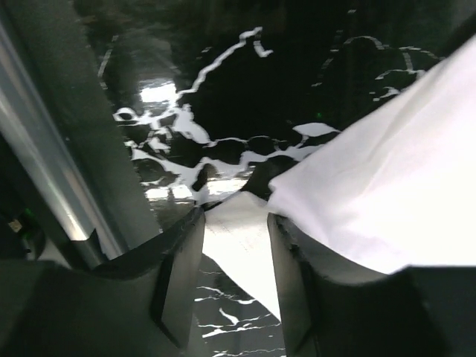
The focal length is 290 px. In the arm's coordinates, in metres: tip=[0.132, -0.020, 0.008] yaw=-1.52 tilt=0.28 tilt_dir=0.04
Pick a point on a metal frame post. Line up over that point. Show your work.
Metal frame post: at (44, 171)
Spot straight below the gripper: (235, 216)
Gap right in the image ≈ -0.090 m
Gap up in the image ≈ 0.026 m
Image right, in the arm's axes = (cos(yaw), sin(yaw)) = (cos(-1.52), sin(-1.52)) = (0.051, -0.999)
Image up, in the arm's axes = (-sin(yaw), cos(yaw)) = (0.999, 0.051)
Move = gap right * image right + gap up * image up = -0.090 * (0.051, -0.999) + 0.026 * (0.999, 0.051) = (0.021, 0.091) m
Target = tip + move = (0.132, -0.020) + (0.021, 0.091) = (0.153, 0.071) m
Distance to move = sqrt(0.021^2 + 0.091^2) = 0.093 m
Lined up before moving (within 0.02 m)? 0.093 >= 0.02, so no
